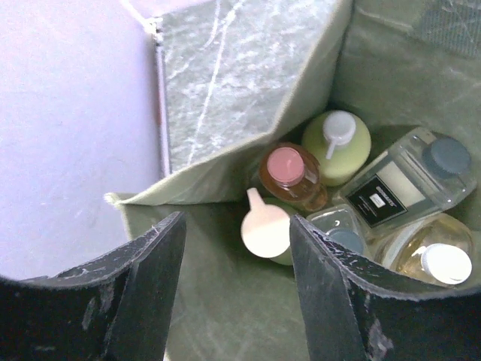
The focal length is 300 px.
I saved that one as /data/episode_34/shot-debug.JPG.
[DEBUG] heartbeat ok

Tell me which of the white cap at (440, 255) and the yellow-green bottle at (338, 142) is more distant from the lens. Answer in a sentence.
The more distant is the yellow-green bottle.

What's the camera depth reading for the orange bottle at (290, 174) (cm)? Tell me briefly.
Looks like 25 centimetres.

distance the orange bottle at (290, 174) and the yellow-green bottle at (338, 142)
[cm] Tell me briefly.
Approximately 7 centimetres.

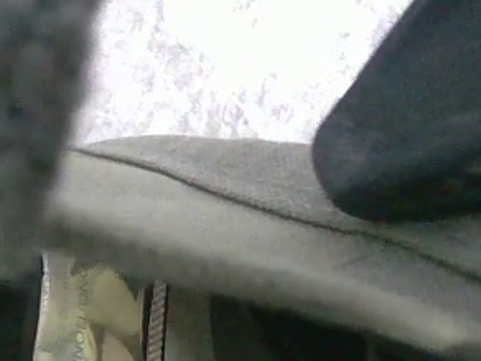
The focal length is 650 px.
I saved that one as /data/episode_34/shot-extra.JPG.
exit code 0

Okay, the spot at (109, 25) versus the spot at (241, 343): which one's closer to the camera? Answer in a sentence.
The spot at (241, 343) is nearer the lens.

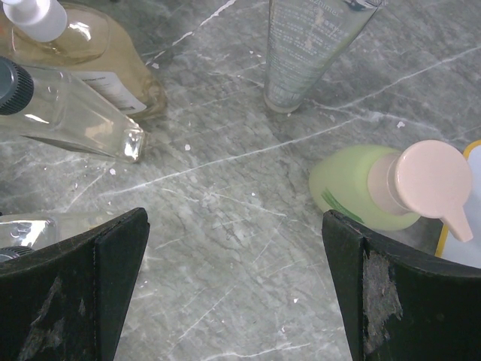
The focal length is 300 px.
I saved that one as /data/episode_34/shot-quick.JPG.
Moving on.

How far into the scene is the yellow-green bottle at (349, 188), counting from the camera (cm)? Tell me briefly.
Close to 24 centimetres.

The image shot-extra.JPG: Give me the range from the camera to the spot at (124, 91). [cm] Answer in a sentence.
The spot at (124, 91) sits about 31 centimetres away.

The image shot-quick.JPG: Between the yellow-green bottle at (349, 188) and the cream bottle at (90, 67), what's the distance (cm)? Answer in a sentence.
It comes to 23 centimetres.

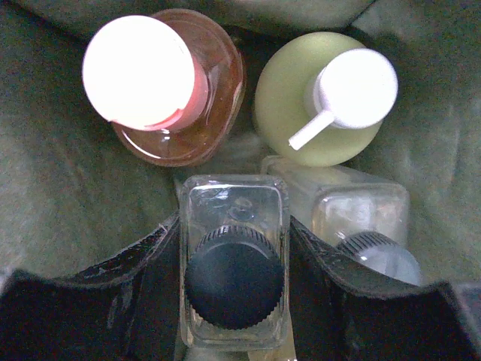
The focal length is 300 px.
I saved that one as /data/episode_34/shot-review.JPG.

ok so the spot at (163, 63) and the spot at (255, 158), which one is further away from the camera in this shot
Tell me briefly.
The spot at (255, 158), I'd say.

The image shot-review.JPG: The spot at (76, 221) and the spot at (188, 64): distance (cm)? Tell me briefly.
8 centimetres or so.

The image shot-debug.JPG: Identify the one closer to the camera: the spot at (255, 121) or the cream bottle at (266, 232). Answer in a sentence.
The cream bottle at (266, 232) is nearer.

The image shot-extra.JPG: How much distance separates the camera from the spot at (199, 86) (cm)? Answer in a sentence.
I'd say 33 centimetres.

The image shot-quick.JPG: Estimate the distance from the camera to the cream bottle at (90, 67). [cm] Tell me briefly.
23 centimetres from the camera.

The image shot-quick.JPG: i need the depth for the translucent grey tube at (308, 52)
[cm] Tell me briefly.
Approximately 24 centimetres.

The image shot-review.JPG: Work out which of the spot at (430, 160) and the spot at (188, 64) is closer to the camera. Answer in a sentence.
The spot at (188, 64) is closest.

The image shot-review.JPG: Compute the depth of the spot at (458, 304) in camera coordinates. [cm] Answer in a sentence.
That's 3 centimetres.

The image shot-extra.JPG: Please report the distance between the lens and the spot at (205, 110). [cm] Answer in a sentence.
I'd say 33 centimetres.

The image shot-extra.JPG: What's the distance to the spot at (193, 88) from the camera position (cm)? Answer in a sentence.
The depth is 33 centimetres.

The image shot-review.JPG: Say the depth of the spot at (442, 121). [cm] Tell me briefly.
Looks like 15 centimetres.

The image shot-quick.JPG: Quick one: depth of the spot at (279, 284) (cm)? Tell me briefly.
35 centimetres, roughly.

